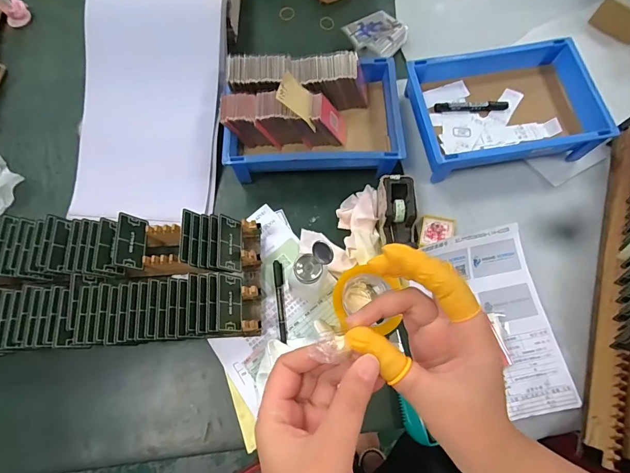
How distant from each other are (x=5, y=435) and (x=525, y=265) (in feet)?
2.860

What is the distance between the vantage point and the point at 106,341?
0.499 metres

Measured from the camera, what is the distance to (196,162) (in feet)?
2.272

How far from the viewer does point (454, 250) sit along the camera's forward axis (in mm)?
614

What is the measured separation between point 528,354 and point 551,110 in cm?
44.5

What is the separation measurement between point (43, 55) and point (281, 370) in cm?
91.3

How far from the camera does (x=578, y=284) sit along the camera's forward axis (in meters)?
0.638

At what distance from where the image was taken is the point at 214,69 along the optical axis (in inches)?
27.09

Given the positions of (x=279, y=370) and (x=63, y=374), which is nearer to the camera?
(x=279, y=370)

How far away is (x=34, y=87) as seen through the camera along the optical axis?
2.474ft

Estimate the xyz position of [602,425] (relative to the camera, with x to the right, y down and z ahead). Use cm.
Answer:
(40.7, 26.8, 54.8)

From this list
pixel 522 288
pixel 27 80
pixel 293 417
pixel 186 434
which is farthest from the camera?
pixel 27 80

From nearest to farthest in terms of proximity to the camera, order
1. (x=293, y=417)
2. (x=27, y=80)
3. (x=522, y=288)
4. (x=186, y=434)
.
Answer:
(x=293, y=417) < (x=186, y=434) < (x=522, y=288) < (x=27, y=80)

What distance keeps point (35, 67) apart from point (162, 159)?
0.382 metres

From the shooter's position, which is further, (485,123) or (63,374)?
(485,123)

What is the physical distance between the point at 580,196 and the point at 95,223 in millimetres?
812

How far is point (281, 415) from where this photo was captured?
0.771ft

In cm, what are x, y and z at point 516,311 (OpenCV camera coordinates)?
(32.7, 12.2, 62.5)

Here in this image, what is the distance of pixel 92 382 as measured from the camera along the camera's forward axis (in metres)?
0.584

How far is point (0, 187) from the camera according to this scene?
0.674 m

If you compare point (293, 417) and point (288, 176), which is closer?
point (293, 417)

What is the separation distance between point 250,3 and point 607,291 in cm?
87.4

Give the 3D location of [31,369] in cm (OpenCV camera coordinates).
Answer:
(-45.9, 21.5, 58.3)
